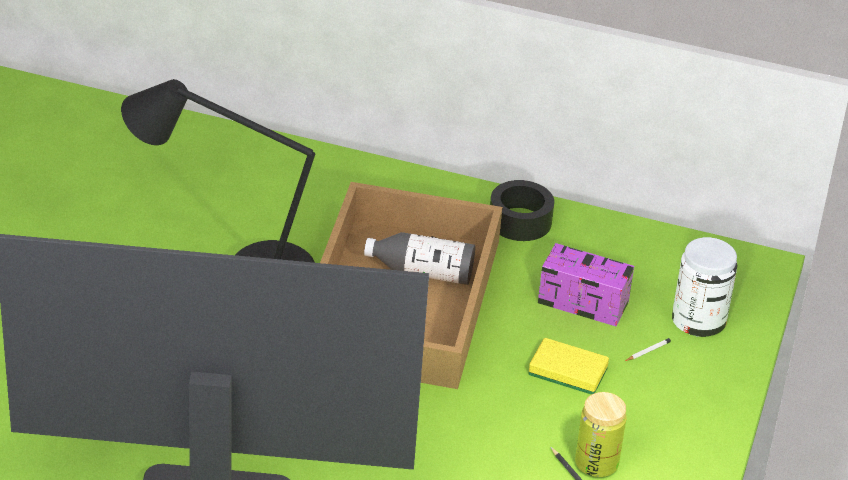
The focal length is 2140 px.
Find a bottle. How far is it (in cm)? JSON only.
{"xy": [425, 256], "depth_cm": 349.8}
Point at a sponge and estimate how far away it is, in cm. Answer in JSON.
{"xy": [568, 366], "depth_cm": 335.9}
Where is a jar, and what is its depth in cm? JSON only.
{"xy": [601, 434], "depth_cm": 314.4}
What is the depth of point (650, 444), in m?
3.27
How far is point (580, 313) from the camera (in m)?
3.49
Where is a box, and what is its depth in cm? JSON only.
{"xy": [585, 284], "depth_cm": 345.1}
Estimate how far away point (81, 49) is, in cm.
400.9
